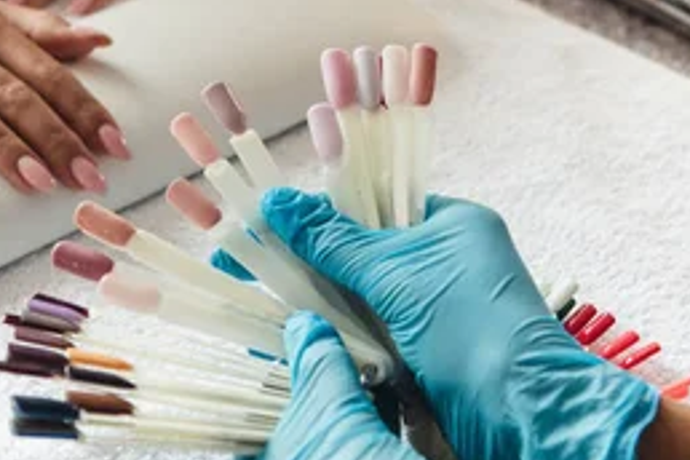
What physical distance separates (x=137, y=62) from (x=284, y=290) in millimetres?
224

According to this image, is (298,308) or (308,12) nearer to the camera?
(298,308)

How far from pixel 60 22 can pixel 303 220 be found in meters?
0.25

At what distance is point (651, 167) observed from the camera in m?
0.83

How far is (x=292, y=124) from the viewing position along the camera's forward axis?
2.79ft

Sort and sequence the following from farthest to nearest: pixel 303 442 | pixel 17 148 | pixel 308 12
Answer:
pixel 308 12 → pixel 17 148 → pixel 303 442

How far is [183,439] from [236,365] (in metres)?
0.05

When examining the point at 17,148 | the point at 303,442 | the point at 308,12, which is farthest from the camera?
the point at 308,12

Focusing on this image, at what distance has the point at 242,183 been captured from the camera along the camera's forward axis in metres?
0.65

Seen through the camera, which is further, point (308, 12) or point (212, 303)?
point (308, 12)

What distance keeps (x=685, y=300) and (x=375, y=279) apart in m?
0.20

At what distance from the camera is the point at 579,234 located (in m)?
0.78

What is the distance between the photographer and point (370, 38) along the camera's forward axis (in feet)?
2.87

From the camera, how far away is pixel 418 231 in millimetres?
639

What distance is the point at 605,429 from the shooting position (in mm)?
572

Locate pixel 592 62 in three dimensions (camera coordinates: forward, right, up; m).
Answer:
(0.91, 0.15, 0.10)

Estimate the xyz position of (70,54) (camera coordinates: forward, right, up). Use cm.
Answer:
(80, -15, 10)

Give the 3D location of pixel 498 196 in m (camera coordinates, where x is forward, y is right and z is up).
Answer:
(0.80, 0.08, 0.02)

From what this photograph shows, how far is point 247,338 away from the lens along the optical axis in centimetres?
62

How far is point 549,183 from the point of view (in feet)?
2.67

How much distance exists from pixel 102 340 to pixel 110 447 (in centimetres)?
6

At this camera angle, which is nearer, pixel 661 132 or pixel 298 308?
pixel 298 308

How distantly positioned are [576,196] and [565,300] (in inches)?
5.0
